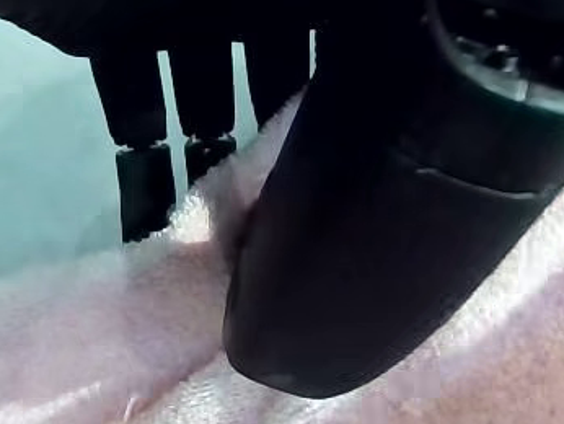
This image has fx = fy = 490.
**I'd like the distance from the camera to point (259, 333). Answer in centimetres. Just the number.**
8.2

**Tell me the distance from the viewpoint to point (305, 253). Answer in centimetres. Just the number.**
6.9

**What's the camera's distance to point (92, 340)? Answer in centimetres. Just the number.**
11.8

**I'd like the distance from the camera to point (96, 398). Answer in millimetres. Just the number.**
122

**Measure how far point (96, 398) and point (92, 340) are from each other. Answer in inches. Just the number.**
0.6

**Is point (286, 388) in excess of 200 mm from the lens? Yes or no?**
no

